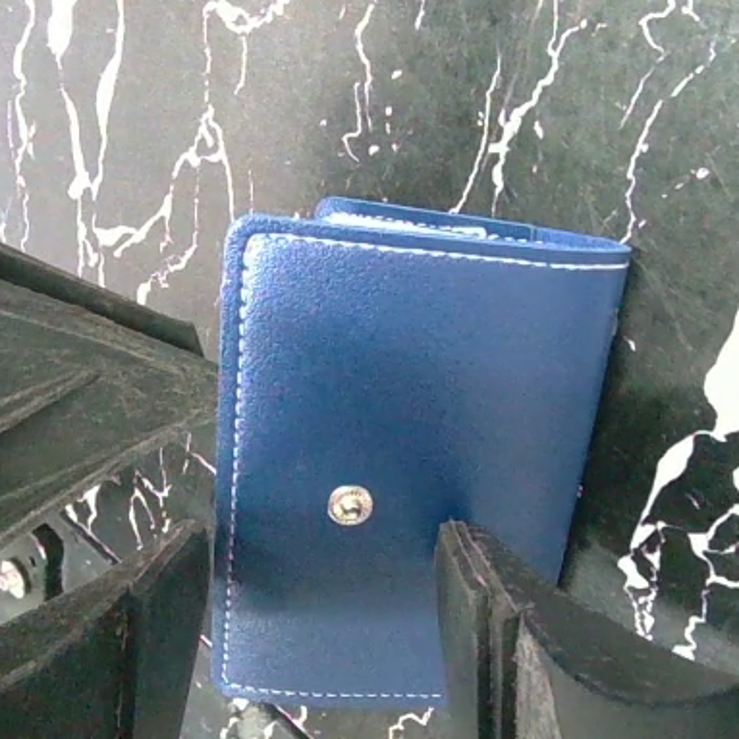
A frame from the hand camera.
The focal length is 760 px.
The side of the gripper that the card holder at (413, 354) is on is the right.
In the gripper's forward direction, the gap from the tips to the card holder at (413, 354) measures 1.7 cm.
